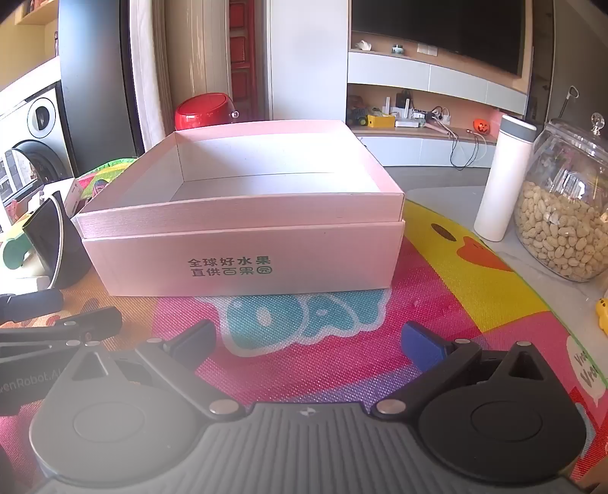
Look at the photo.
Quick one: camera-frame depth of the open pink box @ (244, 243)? Roughly 0.15 metres from the viewpoint.
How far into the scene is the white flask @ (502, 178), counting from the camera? 0.38 metres or so.
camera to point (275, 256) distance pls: Estimated at 0.16 metres.
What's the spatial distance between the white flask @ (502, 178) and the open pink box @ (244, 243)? roughly 0.44 metres
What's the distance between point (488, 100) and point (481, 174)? It comes to 0.63 metres.
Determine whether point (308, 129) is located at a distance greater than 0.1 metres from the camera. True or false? true
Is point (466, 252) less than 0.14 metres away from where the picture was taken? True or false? false
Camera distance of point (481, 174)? Maybe 1.90 metres.
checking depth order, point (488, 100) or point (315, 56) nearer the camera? That would be point (315, 56).
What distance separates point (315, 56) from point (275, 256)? ~1.58 metres
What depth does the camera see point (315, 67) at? 1.33 metres.
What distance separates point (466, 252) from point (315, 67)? 1.53 metres
